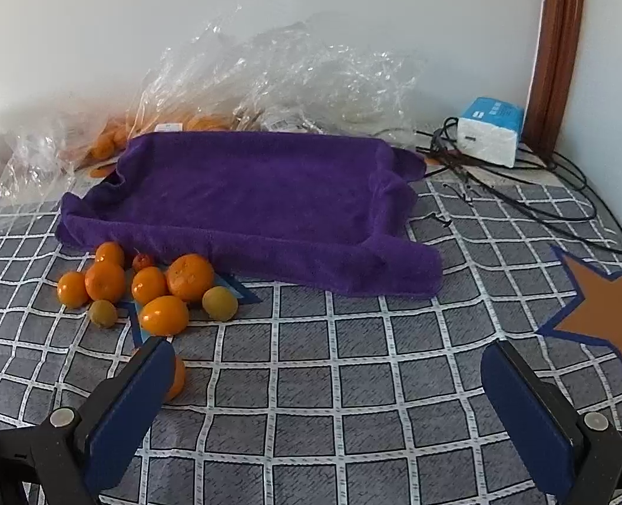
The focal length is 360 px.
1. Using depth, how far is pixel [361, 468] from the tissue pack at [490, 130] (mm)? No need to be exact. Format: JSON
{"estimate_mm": 434}
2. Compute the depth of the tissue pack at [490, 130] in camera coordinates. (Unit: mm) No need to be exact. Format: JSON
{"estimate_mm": 427}
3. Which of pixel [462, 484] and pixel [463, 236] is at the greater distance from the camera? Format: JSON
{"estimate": "pixel [463, 236]"}
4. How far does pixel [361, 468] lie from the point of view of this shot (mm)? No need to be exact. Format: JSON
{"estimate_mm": 187}
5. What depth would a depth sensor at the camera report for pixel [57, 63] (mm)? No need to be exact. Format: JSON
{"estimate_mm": 483}
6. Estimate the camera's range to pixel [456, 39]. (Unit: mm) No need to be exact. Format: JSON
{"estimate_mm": 487}
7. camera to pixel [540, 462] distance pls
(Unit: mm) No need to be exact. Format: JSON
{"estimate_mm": 64}
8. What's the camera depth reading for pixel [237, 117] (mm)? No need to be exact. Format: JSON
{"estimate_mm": 502}
